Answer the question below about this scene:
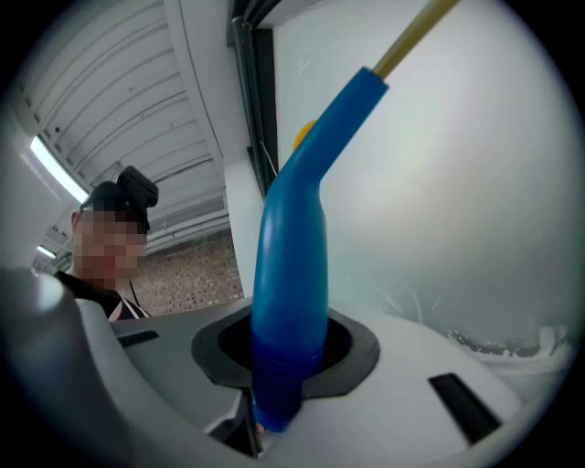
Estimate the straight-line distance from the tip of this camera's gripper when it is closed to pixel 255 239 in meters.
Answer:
0.702

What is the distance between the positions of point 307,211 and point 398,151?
0.438 feet

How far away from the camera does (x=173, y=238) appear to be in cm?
164.2

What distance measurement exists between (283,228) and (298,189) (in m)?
0.021

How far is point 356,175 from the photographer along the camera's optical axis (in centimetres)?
18.5

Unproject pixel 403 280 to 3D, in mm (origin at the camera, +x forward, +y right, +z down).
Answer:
(150, 149, 65)

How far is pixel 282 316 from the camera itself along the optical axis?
6.0 cm

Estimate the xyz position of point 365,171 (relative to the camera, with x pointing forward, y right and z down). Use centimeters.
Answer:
(16.7, 10.0, -8.1)

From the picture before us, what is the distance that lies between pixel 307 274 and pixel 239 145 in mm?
1485

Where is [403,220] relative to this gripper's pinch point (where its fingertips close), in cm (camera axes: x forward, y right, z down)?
(2.6, 13.4, -6.5)

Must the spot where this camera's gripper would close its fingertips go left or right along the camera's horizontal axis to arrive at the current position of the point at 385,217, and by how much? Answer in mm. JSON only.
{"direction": "right", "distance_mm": 127}

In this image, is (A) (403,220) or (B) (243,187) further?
(B) (243,187)

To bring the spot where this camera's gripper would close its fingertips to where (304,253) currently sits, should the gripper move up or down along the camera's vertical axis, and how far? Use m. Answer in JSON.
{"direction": "up", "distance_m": 0.042}

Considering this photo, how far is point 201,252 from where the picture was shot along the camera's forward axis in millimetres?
1847

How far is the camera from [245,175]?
1.019 m

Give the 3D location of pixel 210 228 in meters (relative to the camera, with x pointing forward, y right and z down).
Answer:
(1.841, -1.171, -0.035)

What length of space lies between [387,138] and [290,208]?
147 millimetres

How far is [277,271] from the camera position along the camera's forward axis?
0.065 m

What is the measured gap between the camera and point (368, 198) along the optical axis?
17.7cm

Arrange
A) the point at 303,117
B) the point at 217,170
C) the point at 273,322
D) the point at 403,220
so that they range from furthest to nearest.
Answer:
the point at 217,170 > the point at 303,117 > the point at 403,220 > the point at 273,322

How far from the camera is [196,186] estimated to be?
1.557m

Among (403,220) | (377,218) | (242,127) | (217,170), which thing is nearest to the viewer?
(403,220)

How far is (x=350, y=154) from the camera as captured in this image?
0.591 feet

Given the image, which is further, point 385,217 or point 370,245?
point 370,245

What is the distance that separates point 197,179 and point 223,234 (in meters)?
0.876

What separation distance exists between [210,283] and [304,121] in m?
2.047
